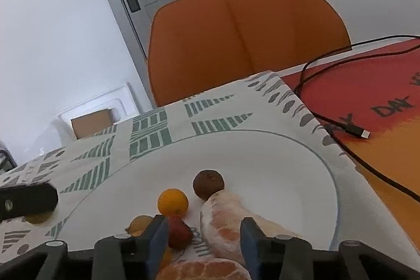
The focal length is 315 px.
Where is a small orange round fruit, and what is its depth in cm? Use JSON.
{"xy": [173, 202], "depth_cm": 23.8}
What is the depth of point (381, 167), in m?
0.23
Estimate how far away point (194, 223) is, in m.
0.24
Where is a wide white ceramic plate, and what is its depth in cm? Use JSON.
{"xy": [299, 173], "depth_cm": 20.9}
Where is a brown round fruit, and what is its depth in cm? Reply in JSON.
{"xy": [208, 184], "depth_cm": 24.9}
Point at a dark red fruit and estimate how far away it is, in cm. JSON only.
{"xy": [179, 233], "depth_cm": 20.8}
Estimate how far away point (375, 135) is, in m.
0.27
